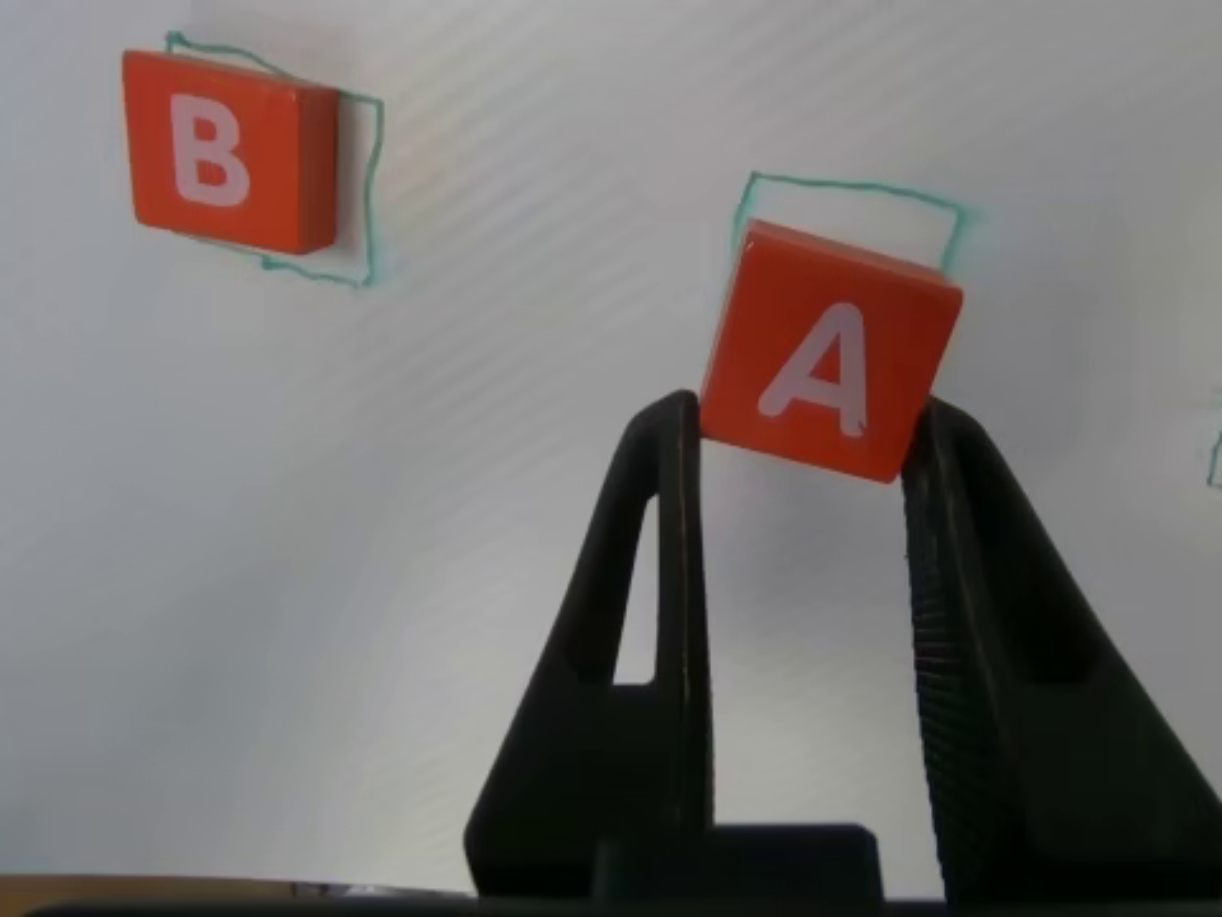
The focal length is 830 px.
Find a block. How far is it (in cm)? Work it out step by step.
Pixel: (227, 126)
Edge pixels: (212, 237), (244, 69)
Span in the image = √((244 - 212)² + (237 - 69)²) = 171 px
Physical span ≈ 3.0 cm
Depth = focal length × physical span / span in the image = 830 × 3.0 / 171 = 14.6 cm
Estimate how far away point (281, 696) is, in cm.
20.9
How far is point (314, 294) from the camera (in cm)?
16.8
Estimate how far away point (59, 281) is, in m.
0.168
